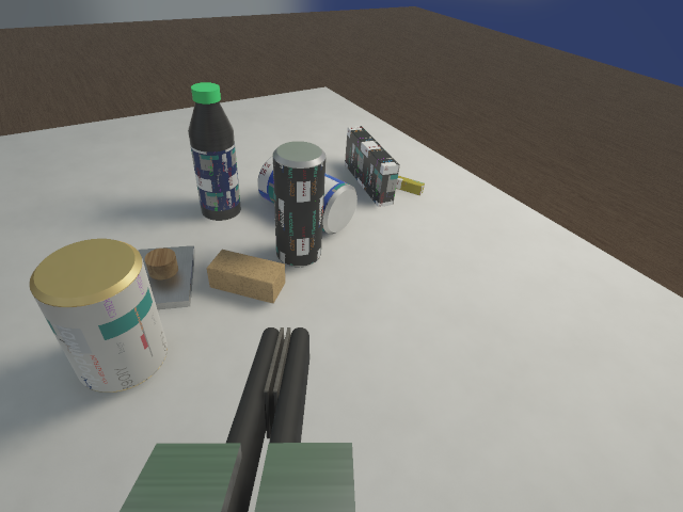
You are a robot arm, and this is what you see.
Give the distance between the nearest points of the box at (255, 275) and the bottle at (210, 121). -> ~3.7 inches.
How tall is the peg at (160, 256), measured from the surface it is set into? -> ~0.7 inches.
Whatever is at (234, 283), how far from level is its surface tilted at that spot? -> ~90°.
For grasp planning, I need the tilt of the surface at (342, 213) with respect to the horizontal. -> ~90°.
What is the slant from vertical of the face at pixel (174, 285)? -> ~90°.
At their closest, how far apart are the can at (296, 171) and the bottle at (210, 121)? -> ~3.4 inches.
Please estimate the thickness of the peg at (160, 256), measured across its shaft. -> ~1.2 inches.
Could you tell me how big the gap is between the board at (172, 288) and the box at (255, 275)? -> ~0.7 inches.
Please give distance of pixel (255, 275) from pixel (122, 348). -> ~5.7 inches.
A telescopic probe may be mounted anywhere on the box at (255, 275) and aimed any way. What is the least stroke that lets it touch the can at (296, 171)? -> ~1.0 inches.
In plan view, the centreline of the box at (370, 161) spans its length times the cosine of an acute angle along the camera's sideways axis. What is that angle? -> ~69°.
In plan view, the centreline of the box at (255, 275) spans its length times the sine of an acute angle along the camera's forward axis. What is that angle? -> ~16°.
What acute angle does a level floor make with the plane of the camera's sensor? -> ~51°.
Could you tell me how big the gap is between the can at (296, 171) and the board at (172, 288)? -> ~3.7 inches.
